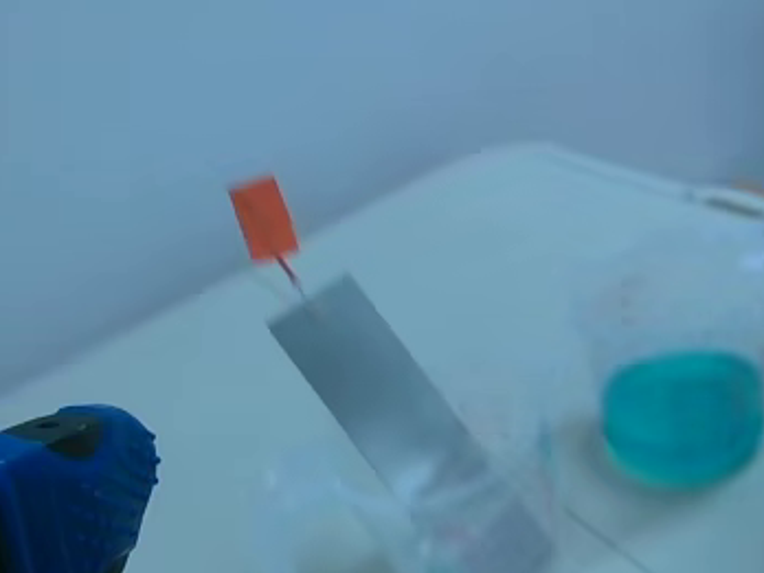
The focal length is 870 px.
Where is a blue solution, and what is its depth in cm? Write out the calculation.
Position in the image: (681, 411)
Opposite edges: (684, 352), (684, 488)
Apparent size = 488 − 352 = 136 px
Real size ≈ 6.4 cm
Distance from the camera = focal length × real size ÷ apparent size = 870 × 6.4 ÷ 136 = 40.9 cm
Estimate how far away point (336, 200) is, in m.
0.806
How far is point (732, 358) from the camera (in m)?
0.372
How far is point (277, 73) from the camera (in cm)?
72.9
